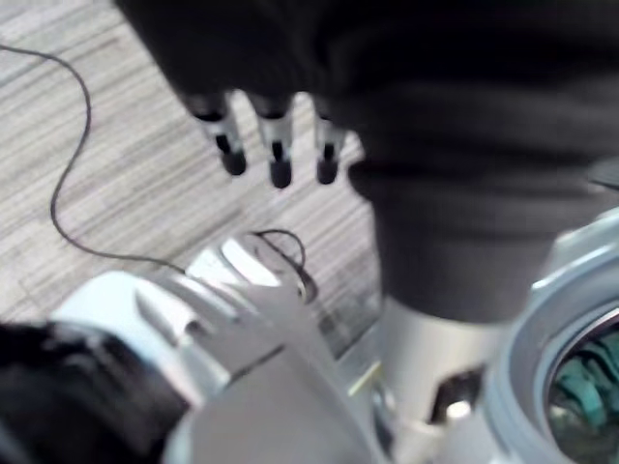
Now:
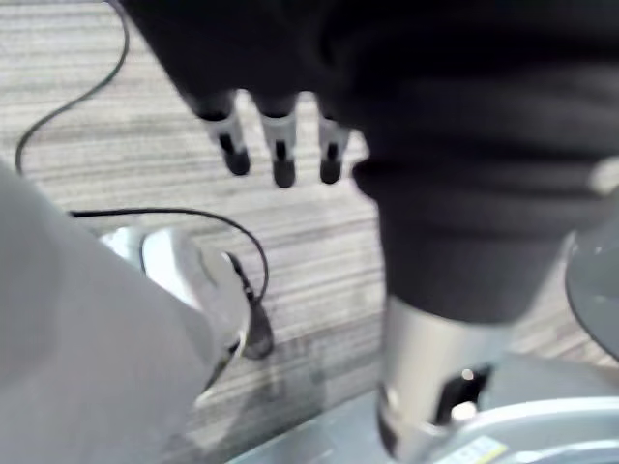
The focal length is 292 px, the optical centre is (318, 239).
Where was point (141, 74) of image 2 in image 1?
[110, 111]
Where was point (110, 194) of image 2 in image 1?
[139, 223]
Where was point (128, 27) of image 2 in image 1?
[80, 74]
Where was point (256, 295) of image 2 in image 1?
[287, 255]
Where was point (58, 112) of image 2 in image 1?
[65, 175]
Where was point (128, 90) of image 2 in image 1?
[106, 130]
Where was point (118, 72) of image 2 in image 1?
[91, 118]
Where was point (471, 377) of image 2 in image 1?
on the gripper
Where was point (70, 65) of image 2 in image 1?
[51, 130]
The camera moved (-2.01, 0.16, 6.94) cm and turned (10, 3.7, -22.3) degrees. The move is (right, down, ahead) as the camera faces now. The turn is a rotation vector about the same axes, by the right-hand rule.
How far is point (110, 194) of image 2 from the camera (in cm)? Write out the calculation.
In image 1: (139, 223)
Lens distortion: small
With the camera's turn undone = (139, 223) rotated by (-10, -3.7, 22.3) degrees = (126, 201)
Parallax in x = 126 - 110 = 16 px
Pixels from centre = 126 - 318 = -192 px
Depth = (focal length · move right - pixels from centre · move ahead) / parallax = (292 · (-2.01) - (-192) · 6.94) / 16 = (-586.92 - (-1332.48)) / 16 = 745.56 / 16 = 46.6 cm
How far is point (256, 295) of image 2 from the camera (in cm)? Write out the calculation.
In image 1: (287, 255)
Lens distortion: small
With the camera's turn undone = (287, 255) rotated by (-10, -3.7, 22.3) degrees = (253, 289)
Parallax in y = 289 - 295 = -6 px, too small to triangulate
Depth ≈ 50.7 cm
